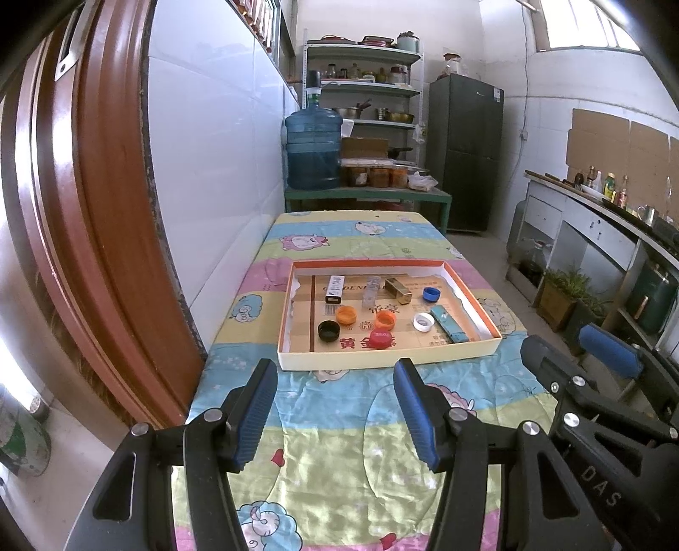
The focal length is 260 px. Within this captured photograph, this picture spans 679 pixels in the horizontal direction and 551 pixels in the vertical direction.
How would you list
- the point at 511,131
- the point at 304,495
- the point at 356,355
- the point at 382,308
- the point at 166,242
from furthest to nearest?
the point at 511,131
the point at 382,308
the point at 356,355
the point at 166,242
the point at 304,495

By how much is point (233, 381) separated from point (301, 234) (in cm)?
47.9

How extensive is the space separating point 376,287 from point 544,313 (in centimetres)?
134.6

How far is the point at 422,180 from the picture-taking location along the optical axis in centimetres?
114.9

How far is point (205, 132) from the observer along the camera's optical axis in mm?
284

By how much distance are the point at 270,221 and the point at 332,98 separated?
1942mm

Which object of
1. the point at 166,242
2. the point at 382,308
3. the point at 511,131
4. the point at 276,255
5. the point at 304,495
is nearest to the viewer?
the point at 304,495

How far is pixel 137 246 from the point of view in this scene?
0.609 ft

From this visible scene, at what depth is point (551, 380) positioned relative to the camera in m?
0.086

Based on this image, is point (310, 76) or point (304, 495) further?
point (310, 76)

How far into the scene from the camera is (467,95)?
1457 mm

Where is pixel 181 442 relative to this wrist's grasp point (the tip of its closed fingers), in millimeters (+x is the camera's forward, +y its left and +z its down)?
(-64, 52, 15)

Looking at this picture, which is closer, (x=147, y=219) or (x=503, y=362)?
(x=147, y=219)

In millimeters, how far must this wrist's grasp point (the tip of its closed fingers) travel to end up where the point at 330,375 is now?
185

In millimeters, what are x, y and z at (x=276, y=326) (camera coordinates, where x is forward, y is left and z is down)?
(374, 88, 45)

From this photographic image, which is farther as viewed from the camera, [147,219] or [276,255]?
[276,255]

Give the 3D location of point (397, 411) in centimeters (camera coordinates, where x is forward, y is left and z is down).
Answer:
(26.2, -6.7, 12.6)

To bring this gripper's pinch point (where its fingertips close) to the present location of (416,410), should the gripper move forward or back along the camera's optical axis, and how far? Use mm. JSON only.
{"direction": "back", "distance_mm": 44}

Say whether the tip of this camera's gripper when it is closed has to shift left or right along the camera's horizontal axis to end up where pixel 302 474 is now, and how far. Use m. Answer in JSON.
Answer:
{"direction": "left", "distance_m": 0.032}

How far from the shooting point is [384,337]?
34.1 cm

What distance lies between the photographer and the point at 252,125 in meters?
0.519

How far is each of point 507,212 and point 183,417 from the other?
2689 mm

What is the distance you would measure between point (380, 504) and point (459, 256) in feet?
1.867

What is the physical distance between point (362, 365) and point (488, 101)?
243.1cm

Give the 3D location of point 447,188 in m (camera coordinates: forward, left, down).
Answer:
(1.977, -0.970, -0.937)

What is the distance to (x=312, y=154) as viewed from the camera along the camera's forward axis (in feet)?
3.525

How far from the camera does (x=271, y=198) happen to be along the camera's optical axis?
816 mm
